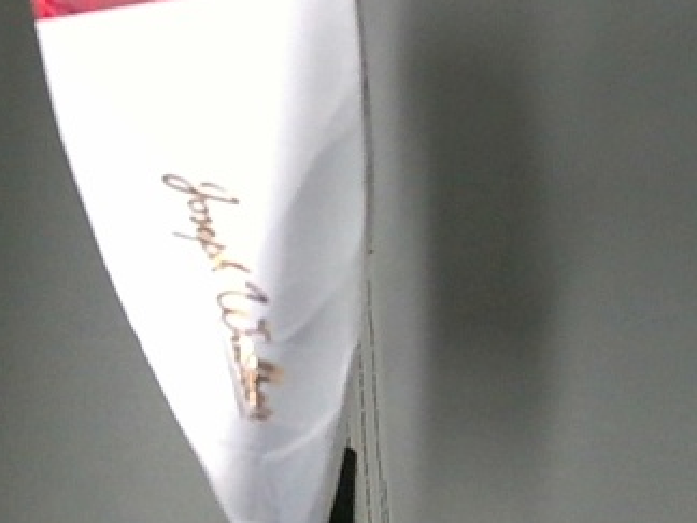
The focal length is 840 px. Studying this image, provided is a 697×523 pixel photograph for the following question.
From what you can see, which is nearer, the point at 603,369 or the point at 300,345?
the point at 300,345

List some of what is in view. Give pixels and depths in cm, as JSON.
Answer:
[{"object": "red cookie box", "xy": [214, 181], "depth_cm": 11.3}]

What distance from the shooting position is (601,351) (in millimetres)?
422

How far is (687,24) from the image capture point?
1.268ft

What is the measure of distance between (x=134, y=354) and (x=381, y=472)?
0.469ft

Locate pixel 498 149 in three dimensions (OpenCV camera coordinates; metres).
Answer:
(0.073, -0.055, 0.406)

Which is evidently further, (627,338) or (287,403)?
(627,338)

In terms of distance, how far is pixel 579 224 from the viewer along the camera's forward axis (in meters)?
0.410

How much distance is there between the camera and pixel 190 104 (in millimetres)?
110

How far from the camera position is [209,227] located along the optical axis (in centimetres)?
11.4

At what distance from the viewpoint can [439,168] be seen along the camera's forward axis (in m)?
0.410

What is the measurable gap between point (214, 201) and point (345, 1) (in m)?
0.033

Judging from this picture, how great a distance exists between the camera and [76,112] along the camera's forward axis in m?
0.108

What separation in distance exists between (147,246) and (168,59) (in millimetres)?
25

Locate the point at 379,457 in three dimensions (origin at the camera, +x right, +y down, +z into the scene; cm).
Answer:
(1.6, 10.2, 44.1)

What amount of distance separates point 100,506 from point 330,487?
1.212ft

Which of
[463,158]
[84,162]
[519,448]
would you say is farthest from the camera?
[519,448]

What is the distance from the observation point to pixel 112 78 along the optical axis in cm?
10.8
